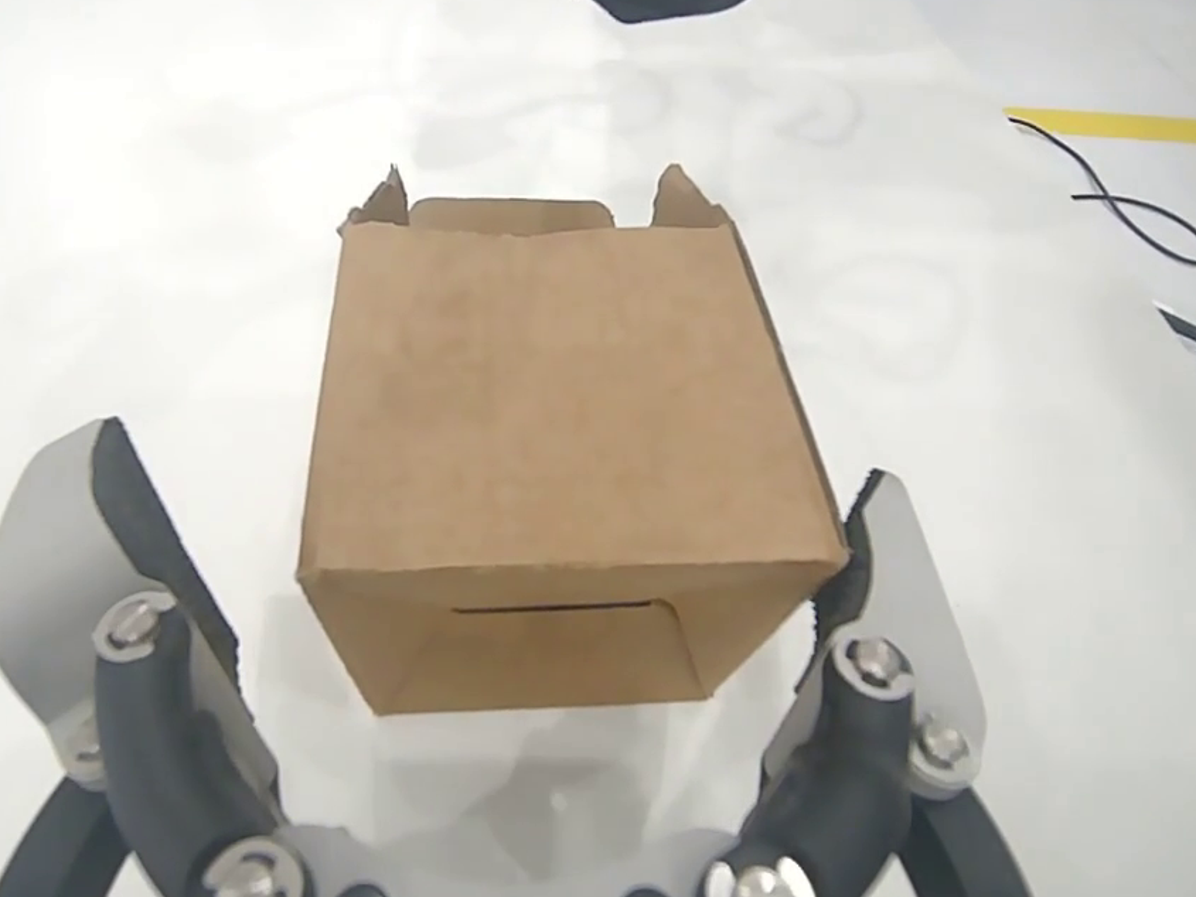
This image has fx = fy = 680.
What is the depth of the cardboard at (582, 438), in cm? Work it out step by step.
Physical size: about 7.3 cm
Edge pixels: (312, 443), (809, 435)
Size in pixels = sqrt((809 - 312)^2 + (443 - 435)^2) = 497 px
Depth = focal length * physical size / size in pixels = 680 * 7.3 / 497 = 10.0 cm
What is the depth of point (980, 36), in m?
1.60
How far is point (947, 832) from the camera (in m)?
0.07
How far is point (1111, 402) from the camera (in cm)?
22.2
